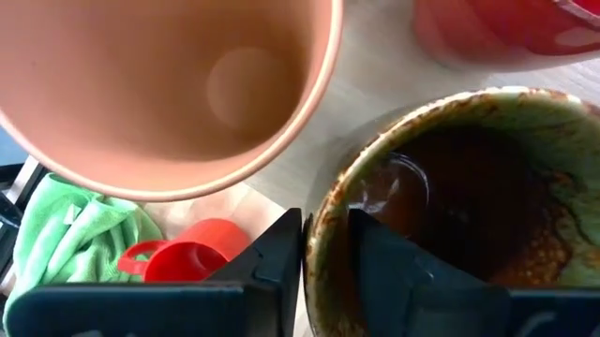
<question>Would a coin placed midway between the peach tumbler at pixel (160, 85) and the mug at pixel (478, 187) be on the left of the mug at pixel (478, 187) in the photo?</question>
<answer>Yes.</answer>
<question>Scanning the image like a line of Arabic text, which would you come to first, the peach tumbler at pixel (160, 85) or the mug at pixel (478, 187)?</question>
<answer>The mug.</answer>
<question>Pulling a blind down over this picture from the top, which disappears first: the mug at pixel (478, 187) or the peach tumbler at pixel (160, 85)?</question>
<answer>The peach tumbler.</answer>
